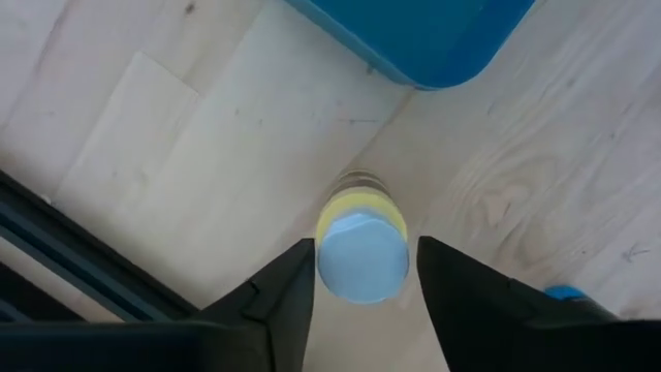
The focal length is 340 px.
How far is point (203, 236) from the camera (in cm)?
20.2
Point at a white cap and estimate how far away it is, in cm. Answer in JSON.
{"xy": [360, 256], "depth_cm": 9.5}
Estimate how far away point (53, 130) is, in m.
0.197
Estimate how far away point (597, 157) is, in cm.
18.0
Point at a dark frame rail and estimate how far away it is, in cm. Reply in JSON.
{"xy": [84, 279], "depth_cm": 19.3}
